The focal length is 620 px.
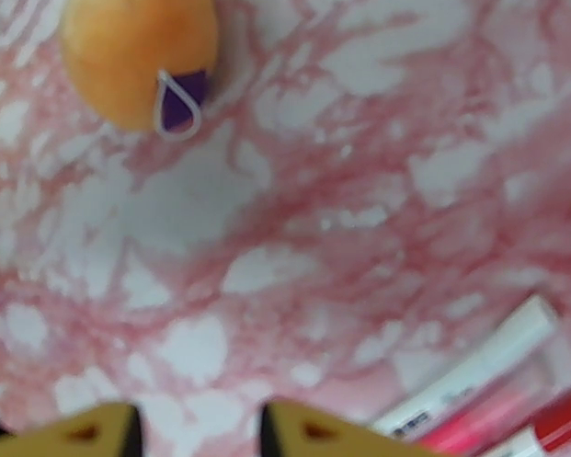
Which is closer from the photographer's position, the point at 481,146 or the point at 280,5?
the point at 481,146

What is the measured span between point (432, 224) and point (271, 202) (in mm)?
99

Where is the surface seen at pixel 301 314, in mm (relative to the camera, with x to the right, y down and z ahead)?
(8, 43, 309)

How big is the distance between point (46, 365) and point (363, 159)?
331mm

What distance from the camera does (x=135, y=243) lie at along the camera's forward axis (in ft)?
1.341

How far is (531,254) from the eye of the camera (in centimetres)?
23.3

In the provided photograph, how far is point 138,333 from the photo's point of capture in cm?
39.6

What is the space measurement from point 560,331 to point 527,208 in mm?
52

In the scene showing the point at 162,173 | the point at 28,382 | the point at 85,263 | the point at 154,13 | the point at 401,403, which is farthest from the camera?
the point at 28,382

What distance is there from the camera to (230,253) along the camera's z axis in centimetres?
34.8

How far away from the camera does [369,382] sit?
278 mm

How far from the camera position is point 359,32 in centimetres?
30.2

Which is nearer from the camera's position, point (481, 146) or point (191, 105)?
point (481, 146)

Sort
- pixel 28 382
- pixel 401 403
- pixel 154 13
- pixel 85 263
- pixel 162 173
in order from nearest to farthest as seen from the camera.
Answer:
pixel 401 403
pixel 154 13
pixel 162 173
pixel 85 263
pixel 28 382

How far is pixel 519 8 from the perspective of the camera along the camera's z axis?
242mm

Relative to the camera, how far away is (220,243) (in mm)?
355

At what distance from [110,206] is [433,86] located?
0.852 feet

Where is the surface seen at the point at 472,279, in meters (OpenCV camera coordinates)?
(0.079, 0.023, 0.250)

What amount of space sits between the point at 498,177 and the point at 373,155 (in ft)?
0.217

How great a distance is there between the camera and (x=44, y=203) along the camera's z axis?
508mm

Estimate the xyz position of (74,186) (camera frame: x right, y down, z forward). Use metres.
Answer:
(-0.169, -0.032, 0.476)

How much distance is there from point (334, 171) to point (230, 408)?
14.3 centimetres

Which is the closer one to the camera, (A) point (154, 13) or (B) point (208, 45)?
(A) point (154, 13)
